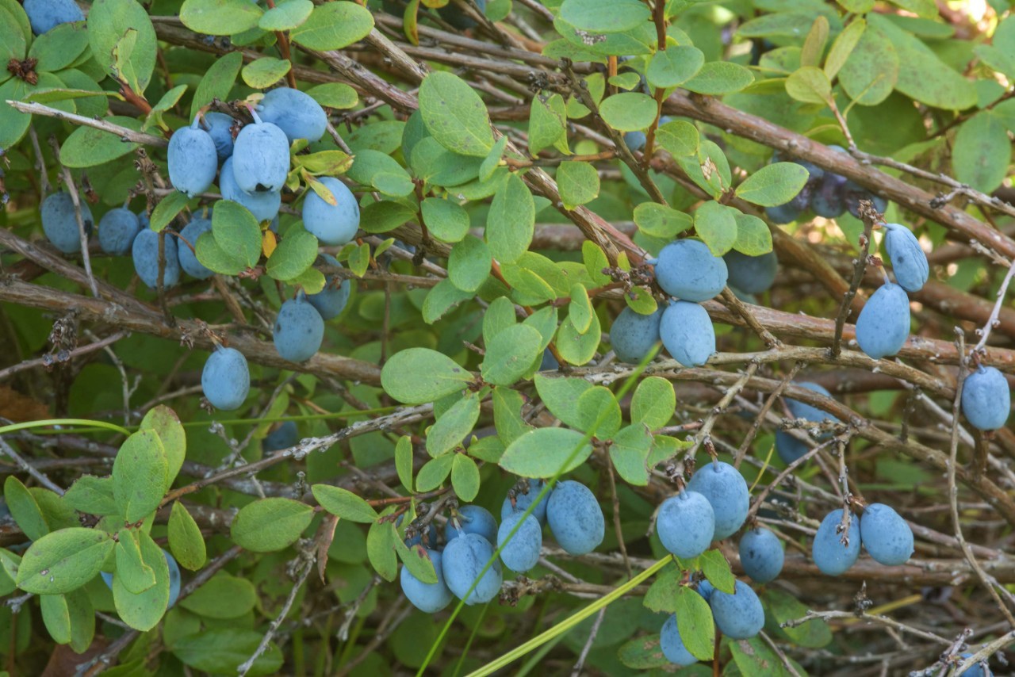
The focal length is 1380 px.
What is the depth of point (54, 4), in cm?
23.6
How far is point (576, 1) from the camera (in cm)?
19.5
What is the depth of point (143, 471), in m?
0.207
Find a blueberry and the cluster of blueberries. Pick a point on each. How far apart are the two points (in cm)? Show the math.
Blueberry: pixel (691, 271), depth ≈ 20.5 cm
Cluster of blueberries: pixel (696, 534), depth ≈ 20.0 cm
Offset in the image plane ≈ 3.8 cm
Depth offset = 20.5 - 20.0 = 0.5 cm
Straight-line distance = √(offset in the image plane² + depth offset²) = √(3.8² + 0.5²) = 3.8 cm
